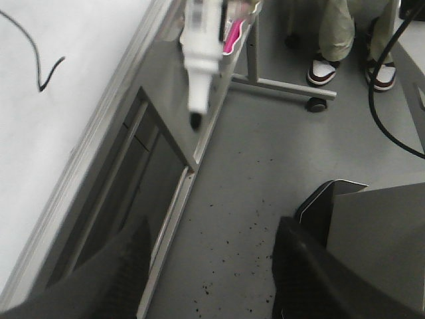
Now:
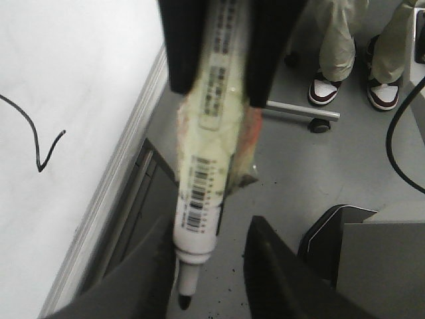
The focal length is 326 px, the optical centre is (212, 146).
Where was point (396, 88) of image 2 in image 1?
[393, 69]
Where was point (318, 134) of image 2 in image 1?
[315, 113]
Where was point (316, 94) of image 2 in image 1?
[314, 74]
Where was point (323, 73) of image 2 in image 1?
[322, 53]
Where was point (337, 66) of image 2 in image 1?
[335, 45]
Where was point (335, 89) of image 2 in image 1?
[333, 69]
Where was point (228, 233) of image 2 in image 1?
[224, 206]
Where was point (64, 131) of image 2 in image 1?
[64, 57]
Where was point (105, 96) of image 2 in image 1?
[101, 31]
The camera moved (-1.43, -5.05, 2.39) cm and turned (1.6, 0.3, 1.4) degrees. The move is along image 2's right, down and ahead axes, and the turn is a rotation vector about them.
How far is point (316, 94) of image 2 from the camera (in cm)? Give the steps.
Same point in image 1: (314, 74)
Lens distortion: small
Corrected for the turn = (314, 74) rotated by (-1.6, -0.3, -1.4) degrees = (310, 81)
Disparity in y = 81 - 94 = -13 px
Pixels from centre = 81 - 146 = -65 px
Depth = (focal length * move down - pixels from centre * move ahead) / disparity = (326 * (-5.05) - (-65) * 2.39) / (-13) = (-1646.3 - (-155.35)) / (-13) = -1490.95 / (-13) = 114.7 cm
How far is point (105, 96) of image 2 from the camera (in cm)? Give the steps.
Same point in image 1: (101, 31)
Lens distortion: small
Corrected for the turn = (101, 31) rotated by (-1.6, -0.3, -1.4) degrees = (97, 44)
Disparity in y = 44 - 96 = -52 px
Pixels from centre = 44 - 146 = -102 px
Depth = (focal length * move down - pixels from centre * move ahead) / disparity = (326 * (-5.05) - (-102) * 2.39) / (-52) = (-1646.3 - (-243.78)) / (-52) = -1402.52 / (-52) = 27.0 cm
